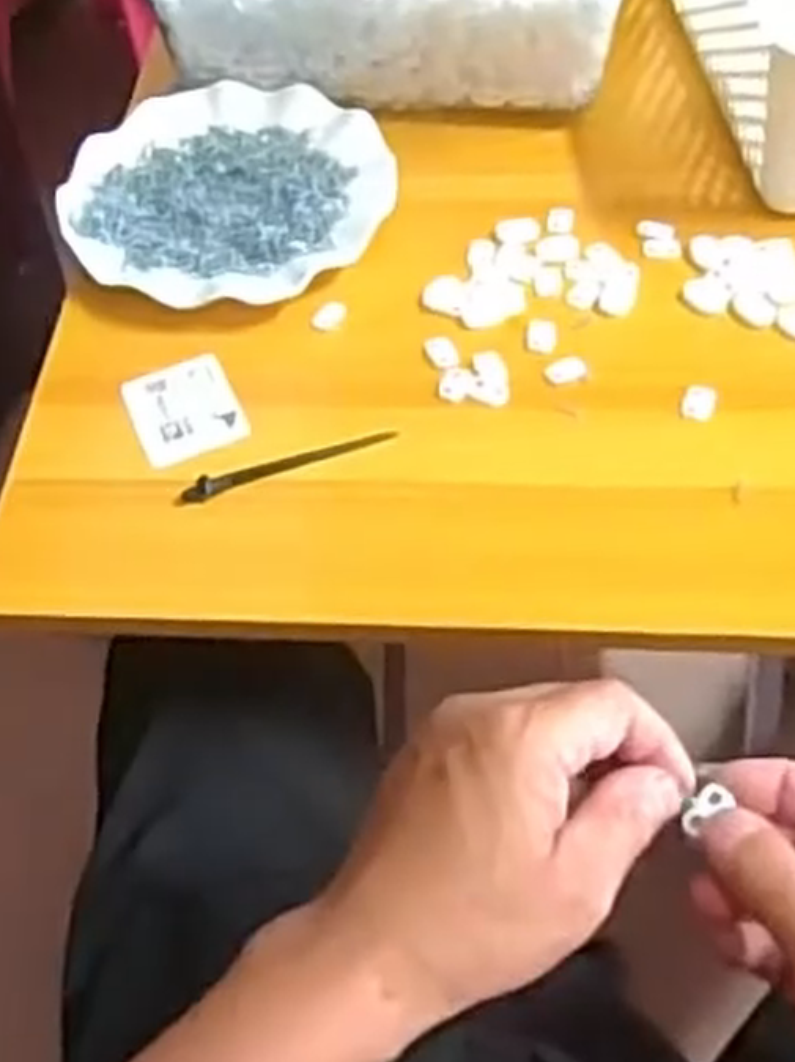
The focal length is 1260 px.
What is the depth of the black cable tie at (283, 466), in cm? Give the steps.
Edges: (176, 501), (392, 430)
Real size ≈ 10.6 cm
Apparent size = √((392 − 176)² + (501 − 430)²) = 227 px
Distance from the camera = focal length × real size ÷ apparent size = 1260 × 10.6 ÷ 227 = 58.8 cm
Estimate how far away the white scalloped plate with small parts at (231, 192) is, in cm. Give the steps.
Edges: (56, 201), (397, 187)
Real size ≈ 19.6 cm
Apparent size = √((397 − 56)² + (201 − 187)²) = 341 px
Distance from the camera = focal length × real size ÷ apparent size = 1260 × 19.6 ÷ 341 = 72.4 cm
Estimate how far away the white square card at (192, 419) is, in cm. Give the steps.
Edges: (132, 430), (235, 392)
Real size ≈ 5.4 cm
Apparent size = √((235 − 132)² + (430 − 392)²) = 110 px
Distance from the camera = focal length × real size ÷ apparent size = 1260 × 5.4 ÷ 110 = 61.9 cm
